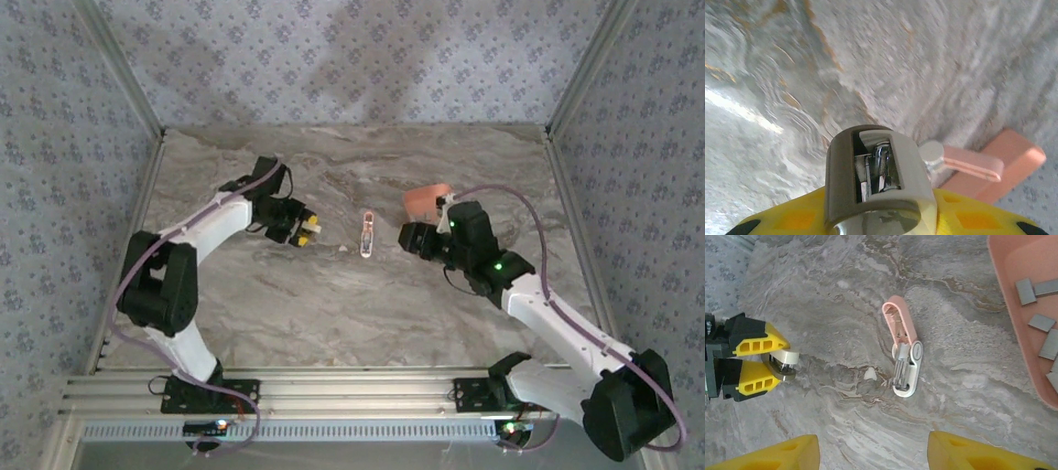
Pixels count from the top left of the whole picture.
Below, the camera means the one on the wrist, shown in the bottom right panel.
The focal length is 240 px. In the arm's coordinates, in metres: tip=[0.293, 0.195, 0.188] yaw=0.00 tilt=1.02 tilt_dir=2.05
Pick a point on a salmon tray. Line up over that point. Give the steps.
Salmon tray: at (1035, 250)
Going straight down, the gripper lands at: (986, 449)
Error right in the image ~ 0.086 m
Error up in the image ~ 0.183 m
Image right, in the arm's axes = (cos(yaw), sin(yaw)) = (cos(0.00), sin(0.00)) = (1.000, 0.000)
Image up, in the arm's axes = (-sin(yaw), cos(yaw)) = (0.000, 1.000)
Move = error right * image right + error up * image up = 0.086 * (1.000, 0.000) + 0.183 * (0.000, 1.000) = (0.086, 0.183) m
Goal = tip + move = (0.293, 0.195) + (0.086, 0.183) = (0.379, 0.378) m
Length of the move = sqrt(0.086**2 + 0.183**2) = 0.202 m
Lined up to begin with (within 0.02 m)? 0.202 >= 0.02, so no
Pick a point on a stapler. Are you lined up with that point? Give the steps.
Stapler: at (902, 350)
Going straight down, the gripper lands at: (986, 449)
Error right in the image ~ -0.065 m
Error up in the image ~ 0.109 m
Image right, in the arm's axes = (cos(yaw), sin(yaw)) = (cos(0.00), sin(0.00)) = (1.000, 0.000)
Image up, in the arm's axes = (-sin(yaw), cos(yaw)) = (0.000, 1.000)
Move = error right * image right + error up * image up = -0.065 * (1.000, 0.000) + 0.109 * (0.000, 1.000) = (-0.065, 0.109) m
Goal = tip + move = (0.293, 0.195) + (-0.065, 0.109) = (0.228, 0.304) m
Length of the move = sqrt((-0.065)**2 + 0.109**2) = 0.127 m
Lined up (within 0.02 m)? 0.127 >= 0.02, so no
